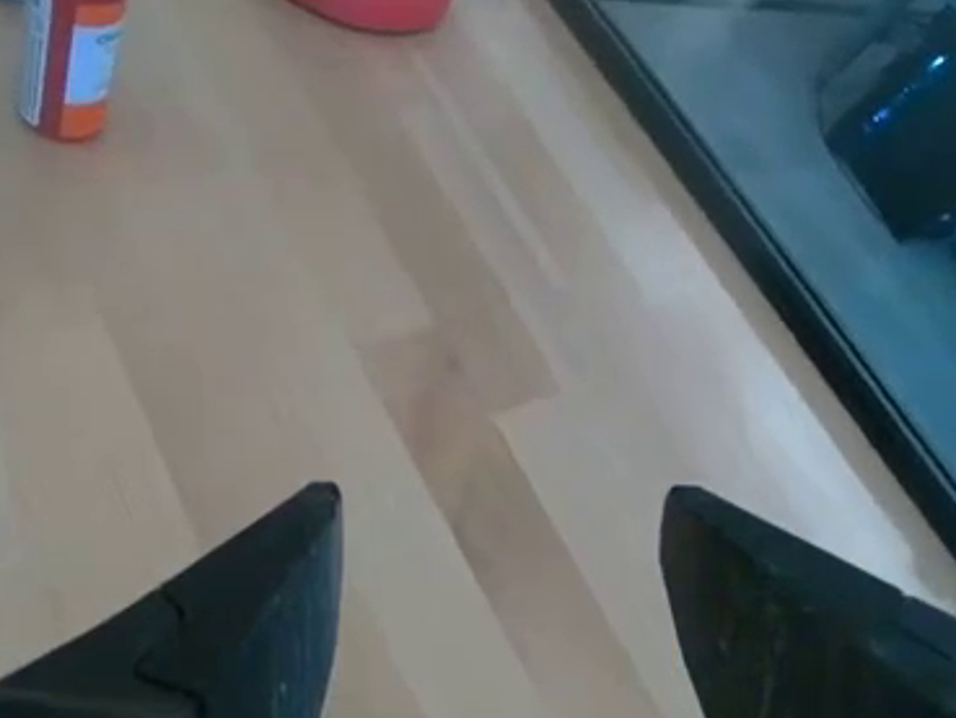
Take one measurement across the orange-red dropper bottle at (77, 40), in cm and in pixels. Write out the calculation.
Physical span: about 3.3 cm
Edges: (26, 39), (119, 42)
Span in the image = sqrt((119 - 26)^2 + (42 - 39)^2) = 93 px
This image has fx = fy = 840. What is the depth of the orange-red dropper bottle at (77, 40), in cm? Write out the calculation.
Depth = focal length * physical span / span in the image = 840 * 3.3 / 93 = 29.8 cm
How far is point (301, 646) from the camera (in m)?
0.090
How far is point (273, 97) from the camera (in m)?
0.408
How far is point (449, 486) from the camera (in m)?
0.334
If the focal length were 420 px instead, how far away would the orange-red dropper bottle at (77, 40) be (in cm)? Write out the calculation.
Depth = focal length * physical span / span in the image = 420 * 3.3 / 93 = 14.9 cm
